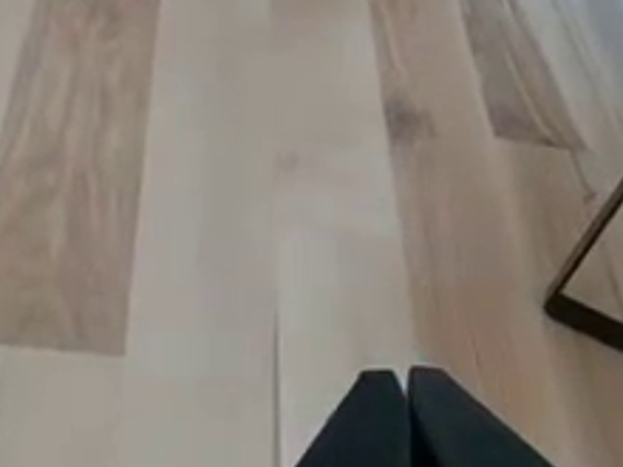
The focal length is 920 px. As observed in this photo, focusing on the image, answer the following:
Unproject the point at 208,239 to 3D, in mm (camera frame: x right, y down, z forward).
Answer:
(-33, 2, 291)

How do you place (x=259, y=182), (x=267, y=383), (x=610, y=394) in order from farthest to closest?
(x=259, y=182) > (x=610, y=394) > (x=267, y=383)

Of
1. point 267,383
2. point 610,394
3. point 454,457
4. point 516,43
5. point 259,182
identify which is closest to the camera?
point 454,457

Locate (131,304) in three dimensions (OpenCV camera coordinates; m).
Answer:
(-0.053, 0.021, 0.268)

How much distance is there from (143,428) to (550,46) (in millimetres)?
265

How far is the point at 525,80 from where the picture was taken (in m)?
0.391

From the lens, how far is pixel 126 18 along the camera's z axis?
0.356 metres

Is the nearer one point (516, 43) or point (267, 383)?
point (267, 383)

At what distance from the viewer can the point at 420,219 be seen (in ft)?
1.050

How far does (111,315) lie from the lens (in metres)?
0.263

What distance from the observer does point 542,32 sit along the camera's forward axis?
0.420 m

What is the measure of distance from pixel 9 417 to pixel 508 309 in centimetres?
15.9

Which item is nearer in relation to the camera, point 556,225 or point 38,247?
point 38,247

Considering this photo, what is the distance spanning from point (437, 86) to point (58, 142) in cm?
15.4

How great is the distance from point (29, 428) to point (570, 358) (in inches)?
6.56

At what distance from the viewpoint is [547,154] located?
361 mm

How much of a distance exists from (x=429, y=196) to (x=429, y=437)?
248mm

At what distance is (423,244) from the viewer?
0.313 m

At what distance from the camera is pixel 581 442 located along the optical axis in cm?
27.3

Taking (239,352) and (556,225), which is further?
(556,225)

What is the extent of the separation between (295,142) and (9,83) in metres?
0.101

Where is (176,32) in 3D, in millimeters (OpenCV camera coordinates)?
(-52, -77, 357)

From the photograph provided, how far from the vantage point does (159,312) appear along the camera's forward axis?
0.880ft
